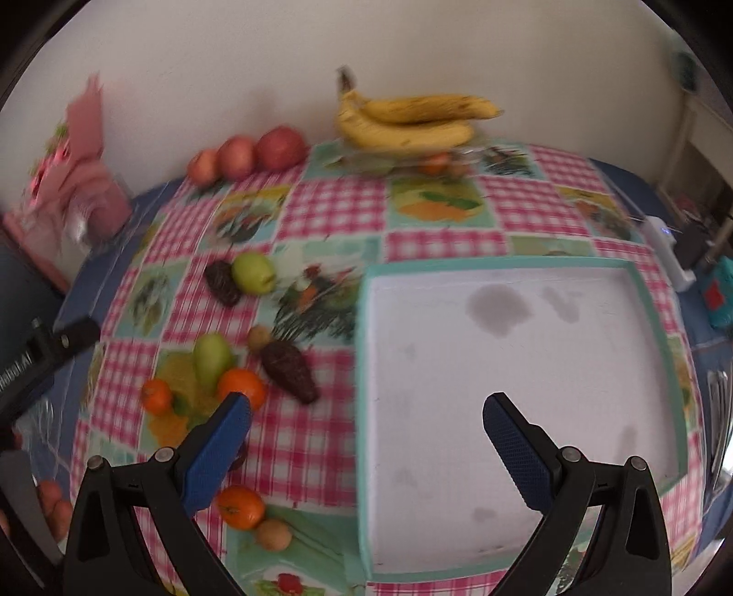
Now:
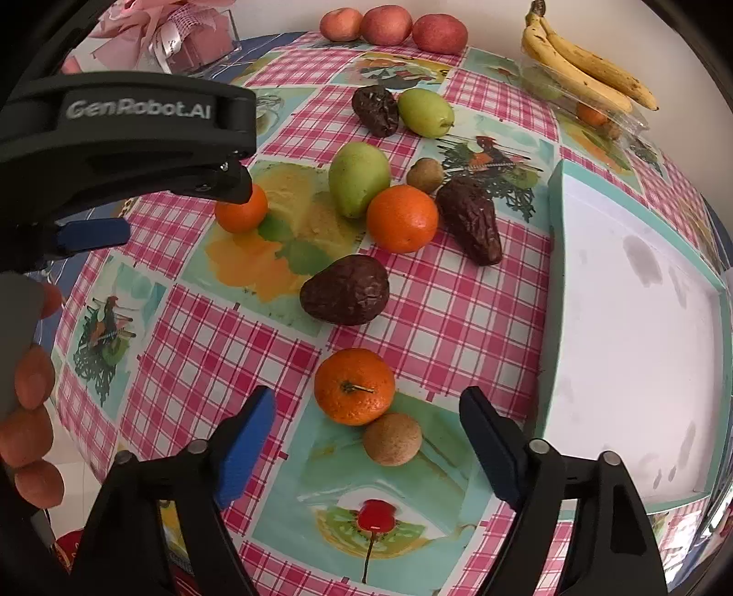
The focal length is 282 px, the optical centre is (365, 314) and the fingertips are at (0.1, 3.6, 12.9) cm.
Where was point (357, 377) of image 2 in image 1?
[233, 505]
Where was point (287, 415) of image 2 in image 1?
[219, 527]
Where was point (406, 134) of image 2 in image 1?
[248, 296]
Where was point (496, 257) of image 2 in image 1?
[314, 397]
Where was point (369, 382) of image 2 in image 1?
[240, 506]
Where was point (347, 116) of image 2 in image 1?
[209, 290]
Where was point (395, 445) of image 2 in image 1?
[270, 540]
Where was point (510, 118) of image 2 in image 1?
[334, 229]
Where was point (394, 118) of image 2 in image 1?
[233, 289]
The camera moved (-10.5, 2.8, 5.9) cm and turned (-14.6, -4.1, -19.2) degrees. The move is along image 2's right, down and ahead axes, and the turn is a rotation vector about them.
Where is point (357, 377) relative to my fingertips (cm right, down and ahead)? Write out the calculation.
Match in image 1: (233, 505)
Lens distortion: too large to triangulate
Depth ≈ 11.3 cm
Right of the camera = (x - centre x) * depth / focal length = (357 - 365) * 11.3 / 282 = -0.3 cm
Down from the camera = (y - centre y) * depth / focal length = (377 - 314) * 11.3 / 282 = 2.5 cm
From the fingertips = (right, down, depth) - fingertips = (-0.3, 2.5, 11.3) - (0.1, 3.6, 12.9) = (-0.4, -1.1, -1.6) cm
Between the fingers? maybe
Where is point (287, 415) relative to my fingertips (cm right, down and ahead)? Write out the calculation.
Match in image 1: (219, 527)
Lens distortion: too large to triangulate
Depth ≈ 13.5 cm
Right of the camera ≈ -4.0 cm
Down from the camera ≈ 5.2 cm
From the fingertips = (right, down, depth) - fingertips = (-4.0, 5.2, 13.5) - (0.1, 3.6, 12.9) = (-4.1, 1.6, 0.6) cm
Between the fingers? maybe
